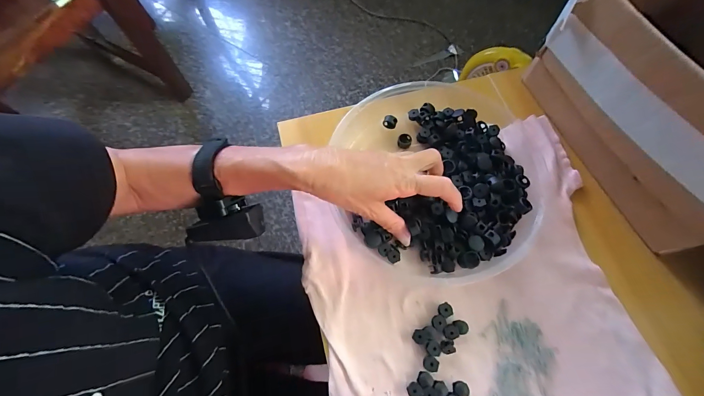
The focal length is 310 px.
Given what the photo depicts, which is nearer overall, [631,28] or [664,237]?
[631,28]

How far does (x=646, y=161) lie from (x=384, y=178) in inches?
10.20

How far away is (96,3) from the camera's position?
714mm

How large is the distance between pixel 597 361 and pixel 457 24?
1.28m

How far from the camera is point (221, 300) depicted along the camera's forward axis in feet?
1.27

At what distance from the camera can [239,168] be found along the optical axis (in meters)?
0.28

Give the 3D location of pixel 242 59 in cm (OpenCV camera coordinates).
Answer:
(-40.4, -51.1, 113.1)

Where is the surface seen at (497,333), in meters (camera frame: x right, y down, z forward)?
(0.143, 0.133, 0.301)

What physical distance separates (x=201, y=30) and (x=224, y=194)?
1190 mm

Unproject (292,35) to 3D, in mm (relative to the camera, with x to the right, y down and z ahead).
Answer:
(-226, -612, 1156)

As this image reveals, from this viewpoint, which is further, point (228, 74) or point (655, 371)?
point (228, 74)

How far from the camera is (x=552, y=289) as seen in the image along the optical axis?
0.32 meters

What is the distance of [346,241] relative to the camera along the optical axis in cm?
33.0

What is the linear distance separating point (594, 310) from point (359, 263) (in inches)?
9.53

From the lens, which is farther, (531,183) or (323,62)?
(323,62)

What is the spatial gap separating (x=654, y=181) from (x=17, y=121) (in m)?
0.54

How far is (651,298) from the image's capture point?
0.34 meters

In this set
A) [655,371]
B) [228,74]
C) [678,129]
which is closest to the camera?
[678,129]

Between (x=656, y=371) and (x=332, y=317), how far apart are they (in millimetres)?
307

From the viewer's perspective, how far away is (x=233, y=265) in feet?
1.39

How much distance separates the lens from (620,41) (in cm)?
27.8

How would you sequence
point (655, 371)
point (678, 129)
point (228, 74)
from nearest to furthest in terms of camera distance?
point (678, 129) → point (655, 371) → point (228, 74)

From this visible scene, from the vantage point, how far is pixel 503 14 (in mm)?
1143
